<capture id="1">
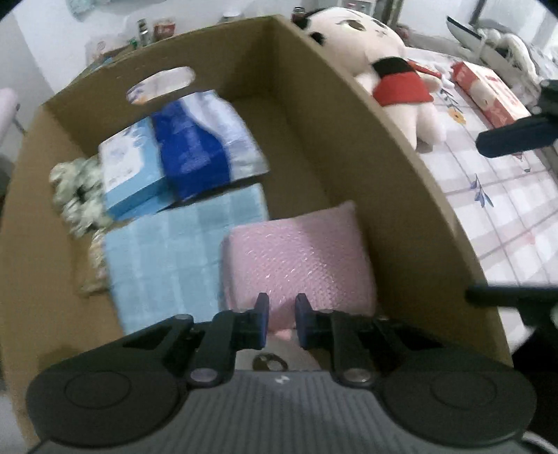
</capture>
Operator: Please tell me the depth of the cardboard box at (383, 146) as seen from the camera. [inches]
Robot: about 5.8 inches
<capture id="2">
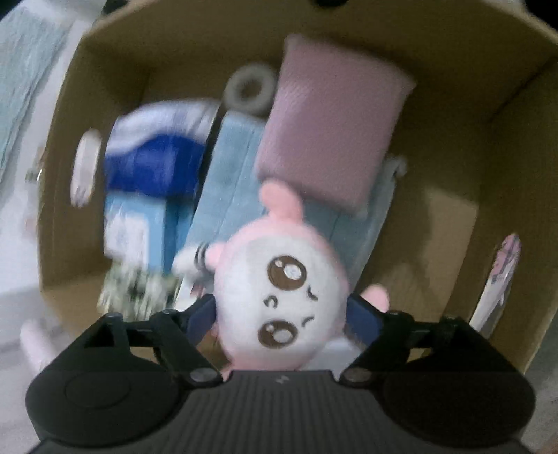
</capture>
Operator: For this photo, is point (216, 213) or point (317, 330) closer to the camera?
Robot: point (317, 330)
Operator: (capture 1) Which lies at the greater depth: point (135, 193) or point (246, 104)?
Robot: point (246, 104)
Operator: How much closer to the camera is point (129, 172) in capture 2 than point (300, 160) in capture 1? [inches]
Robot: 1.9 inches
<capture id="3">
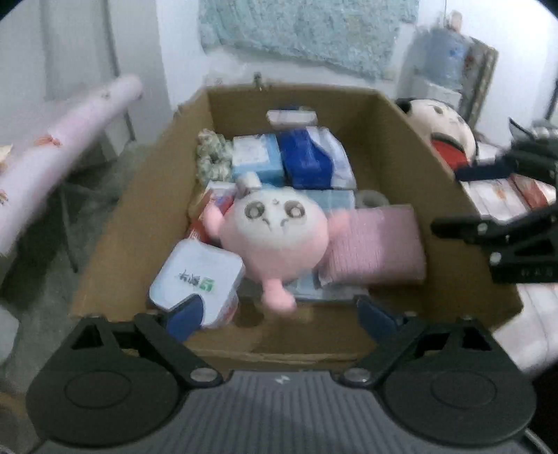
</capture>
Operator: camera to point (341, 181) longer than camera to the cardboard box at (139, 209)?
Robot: yes
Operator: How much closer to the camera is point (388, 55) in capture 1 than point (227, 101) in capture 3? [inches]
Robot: 5.8 inches
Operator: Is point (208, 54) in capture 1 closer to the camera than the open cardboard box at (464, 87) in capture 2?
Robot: no
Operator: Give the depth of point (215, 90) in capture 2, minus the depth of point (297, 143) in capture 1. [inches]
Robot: -2.2 inches
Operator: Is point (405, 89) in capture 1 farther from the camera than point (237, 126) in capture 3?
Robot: no
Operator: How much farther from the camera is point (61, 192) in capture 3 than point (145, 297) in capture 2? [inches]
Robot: 16.0 inches
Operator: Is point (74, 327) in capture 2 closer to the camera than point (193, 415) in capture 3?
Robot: no
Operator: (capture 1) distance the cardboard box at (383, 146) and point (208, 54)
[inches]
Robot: about 8.6 inches
